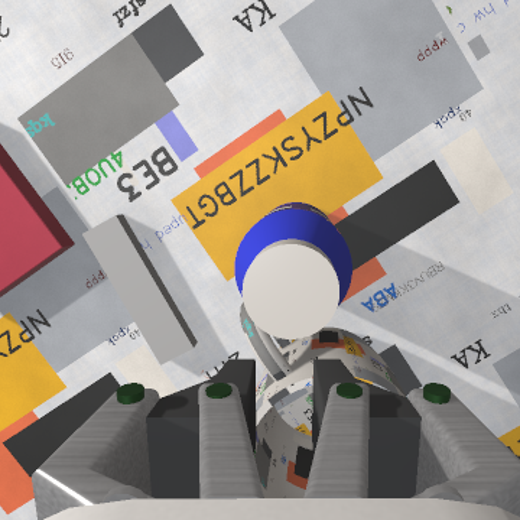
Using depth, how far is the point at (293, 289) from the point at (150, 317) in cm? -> 15.0
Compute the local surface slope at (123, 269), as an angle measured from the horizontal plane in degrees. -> 0
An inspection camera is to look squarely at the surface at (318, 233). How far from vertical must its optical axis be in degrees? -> 69
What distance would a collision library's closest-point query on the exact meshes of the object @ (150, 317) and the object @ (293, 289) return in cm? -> 5.7
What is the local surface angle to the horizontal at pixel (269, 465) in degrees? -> 88
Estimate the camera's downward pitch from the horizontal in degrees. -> 80
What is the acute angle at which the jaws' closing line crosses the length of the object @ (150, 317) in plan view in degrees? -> 62
